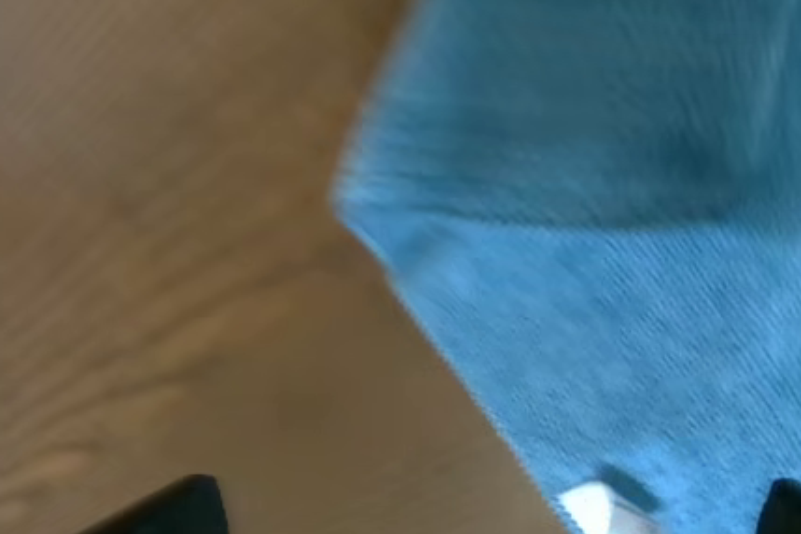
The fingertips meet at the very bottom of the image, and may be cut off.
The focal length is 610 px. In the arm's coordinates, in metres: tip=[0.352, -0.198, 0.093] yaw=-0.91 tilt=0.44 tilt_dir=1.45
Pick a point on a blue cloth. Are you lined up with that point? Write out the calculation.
Blue cloth: at (712, 185)
Spot straight below the gripper: (583, 362)
Error right in the image ≈ 0.034 m
Error up in the image ≈ 0.053 m
Image right, in the arm's axes = (cos(yaw), sin(yaw)) = (cos(-0.91), sin(-0.91)) = (0.614, -0.790)
Image up, in the arm's axes = (-sin(yaw), cos(yaw)) = (0.790, 0.614)
Move = error right × image right + error up × image up = 0.034 × (0.614, -0.790) + 0.053 × (0.790, 0.614) = (0.063, 0.006) m
New position = tip + move = (0.352, -0.198) + (0.063, 0.006) = (0.415, -0.192) m
Length of the move = √(0.063² + 0.006²) = 0.063 m
Lined up (within 0.02 m)? 0.063 ≥ 0.02, so no
